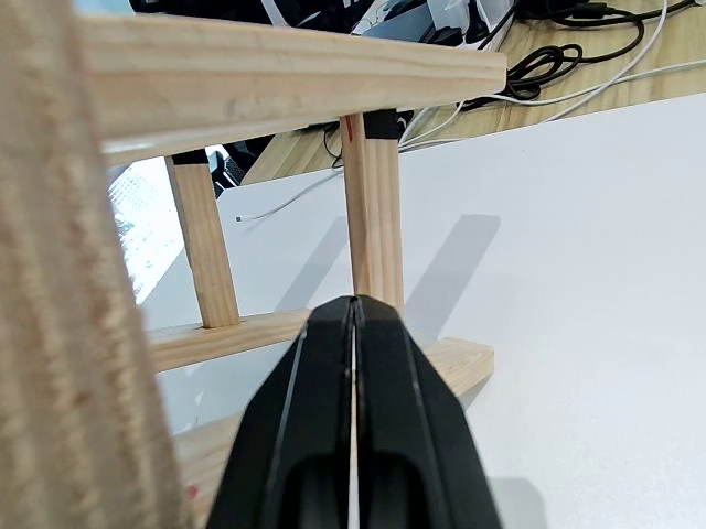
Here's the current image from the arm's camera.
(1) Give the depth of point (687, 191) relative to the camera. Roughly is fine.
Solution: Measured from the camera, point (687, 191) is 24 centimeters away.
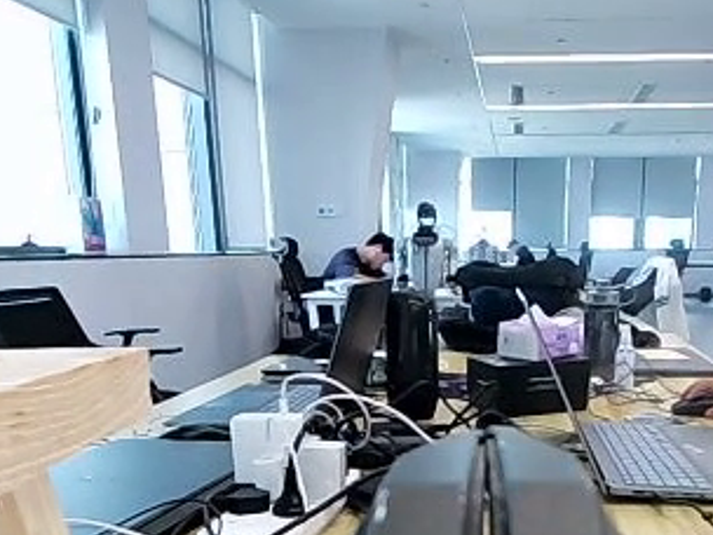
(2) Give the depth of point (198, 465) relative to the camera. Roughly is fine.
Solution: Measured from the camera, point (198, 465) is 86 centimeters away.
